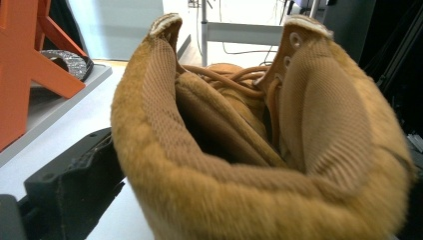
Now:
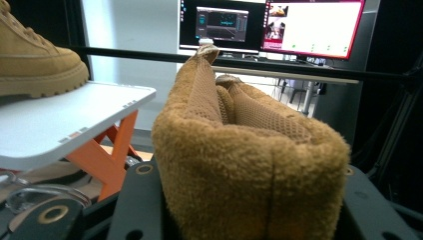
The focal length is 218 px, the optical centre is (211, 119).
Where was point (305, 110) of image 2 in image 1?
hidden
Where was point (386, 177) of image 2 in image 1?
[391, 90]
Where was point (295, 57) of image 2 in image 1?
out of view
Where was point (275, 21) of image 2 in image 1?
out of view
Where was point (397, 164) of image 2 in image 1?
[406, 74]
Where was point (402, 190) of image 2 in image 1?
[406, 102]
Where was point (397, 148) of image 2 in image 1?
[410, 55]
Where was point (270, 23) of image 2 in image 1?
out of view
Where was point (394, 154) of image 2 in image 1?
[405, 62]
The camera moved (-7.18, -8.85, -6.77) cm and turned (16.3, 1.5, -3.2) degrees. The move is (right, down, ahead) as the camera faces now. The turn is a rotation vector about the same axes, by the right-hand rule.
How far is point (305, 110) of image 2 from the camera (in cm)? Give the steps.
Match in image 1: hidden, so can't triangulate
Estimated depth ≈ 165.0 cm
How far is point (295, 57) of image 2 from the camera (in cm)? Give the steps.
Match in image 1: out of view, so can't triangulate
Estimated depth ≈ 157.0 cm
